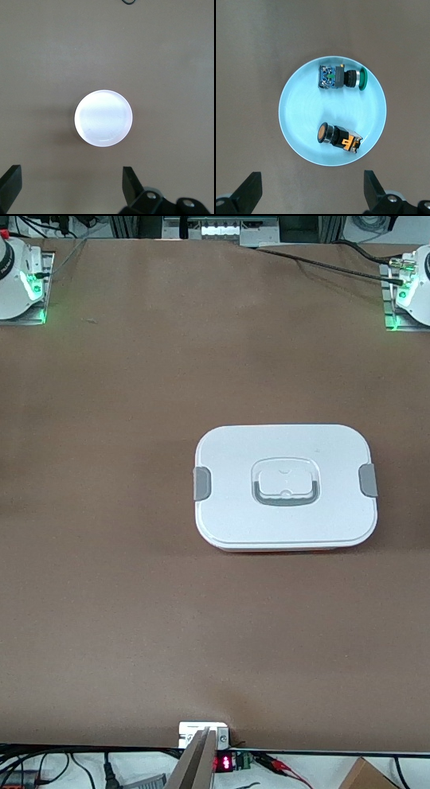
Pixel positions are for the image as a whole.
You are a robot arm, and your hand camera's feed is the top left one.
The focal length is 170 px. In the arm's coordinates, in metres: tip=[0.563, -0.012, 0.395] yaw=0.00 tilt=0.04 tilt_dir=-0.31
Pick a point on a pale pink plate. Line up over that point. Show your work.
Pale pink plate: pixel (103, 118)
Where the gripper would land: (76, 111)
Error right in the picture ≈ 0.088 m
Error up in the picture ≈ -0.028 m
Picture right, in the arm's axes = (cos(yaw), sin(yaw)) = (cos(0.00), sin(0.00)) = (1.000, 0.000)
Picture up, in the arm's axes = (-sin(yaw), cos(yaw)) = (0.000, 1.000)
Move = error right × picture right + error up × picture up = 0.088 × (1.000, 0.000) + (-0.028) × (0.000, 1.000) = (0.088, -0.028) m
New position = tip + move = (0.563, -0.012) + (0.088, -0.028) = (0.651, -0.040) m
Length of the move = √(0.088² + (-0.028)²) = 0.092 m
Lined up before the move (within 0.02 m)? 0.092 ≥ 0.02, so no
